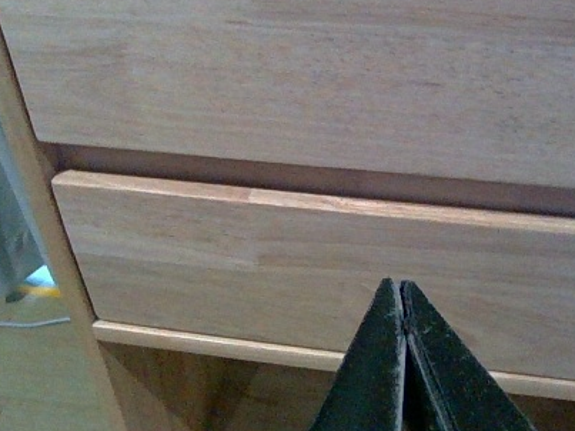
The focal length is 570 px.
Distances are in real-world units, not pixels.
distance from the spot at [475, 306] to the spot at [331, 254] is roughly 0.102 metres
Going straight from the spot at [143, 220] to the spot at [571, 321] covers 0.291 metres.
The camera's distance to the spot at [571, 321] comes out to 0.363 metres.
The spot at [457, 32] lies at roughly 0.268 metres from the camera.
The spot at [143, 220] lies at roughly 0.390 metres from the camera.
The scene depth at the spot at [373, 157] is 0.323 metres.
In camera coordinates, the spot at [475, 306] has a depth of 0.373 metres.
